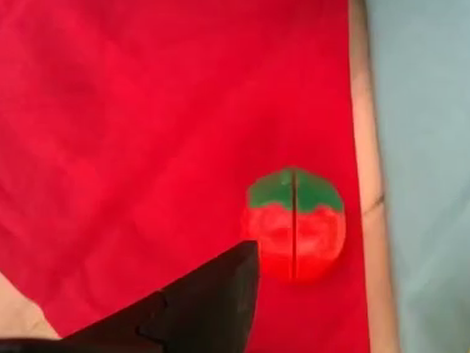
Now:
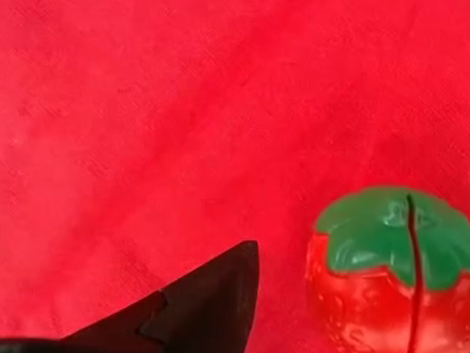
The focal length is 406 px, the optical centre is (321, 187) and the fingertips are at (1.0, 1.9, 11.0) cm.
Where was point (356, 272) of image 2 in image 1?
[263, 210]
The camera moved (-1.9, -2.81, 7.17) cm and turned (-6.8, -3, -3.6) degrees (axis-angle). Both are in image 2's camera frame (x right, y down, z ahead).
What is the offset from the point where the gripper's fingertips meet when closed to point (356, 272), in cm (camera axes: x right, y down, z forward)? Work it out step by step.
Match in image 1: (263, 210)
Lens distortion: small
Without the rotation = (263, 210) rotated by (6.8, 3, 3.6) degrees = (285, 159)
Parallax in y = 159 - 272 = -113 px
Pixels from centre = 159 - 187 = -28 px
Depth = (focal length · move down - pixels from centre · move ahead) / parallax = (406 · (-2.81) - (-28) · 7.17) / (-113) = (-1140.86 - (-200.76)) / (-113) = -940.1 / (-113) = 8.3 cm
Right of the camera = (x - centre x) · depth / focal length = (356 - 321) · 8.3 / 406 = 0.7 cm
Down from the camera = (y - centre y) · depth / focal length = (272 - 187) · 8.3 / 406 = 1.7 cm
Offset = (right, down, depth) - fingertips = (0.7, 1.7, 8.3) - (1.0, 1.9, 11.0) = (-0.3, -0.2, -2.7) cm
Between the fingers? maybe
